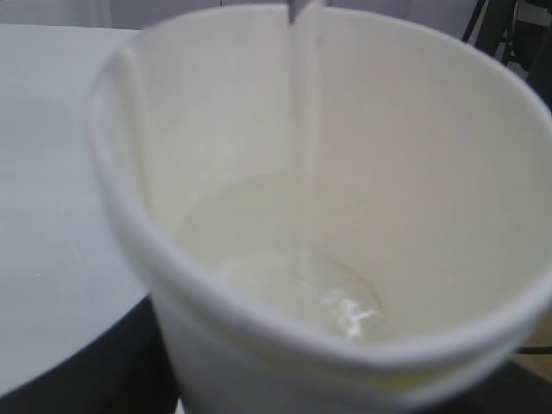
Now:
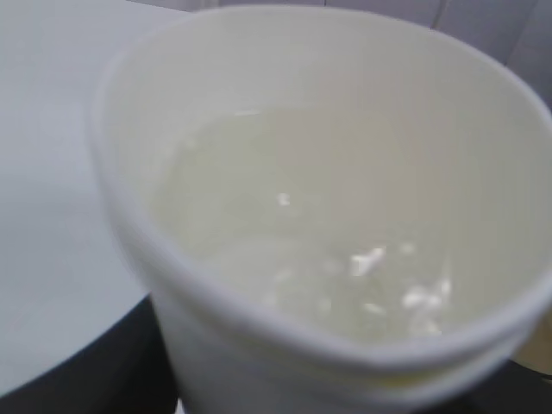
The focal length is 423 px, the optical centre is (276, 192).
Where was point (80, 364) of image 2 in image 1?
on the gripper
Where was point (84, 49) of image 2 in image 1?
out of view
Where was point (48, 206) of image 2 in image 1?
out of view
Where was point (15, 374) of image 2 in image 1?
out of view
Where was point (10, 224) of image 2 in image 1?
out of view
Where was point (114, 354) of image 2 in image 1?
on the gripper
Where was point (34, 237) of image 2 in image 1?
out of view
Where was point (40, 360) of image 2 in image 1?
out of view
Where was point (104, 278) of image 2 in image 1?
out of view
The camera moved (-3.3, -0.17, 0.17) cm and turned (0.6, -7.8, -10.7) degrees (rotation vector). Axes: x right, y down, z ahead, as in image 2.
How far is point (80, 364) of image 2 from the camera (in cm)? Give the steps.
In image 1: it moves with the camera, so can't triangulate
Depth by eye: about 7.5 cm
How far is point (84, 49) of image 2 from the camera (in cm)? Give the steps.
In image 1: out of view, so can't triangulate
Depth by eye: about 44.7 cm
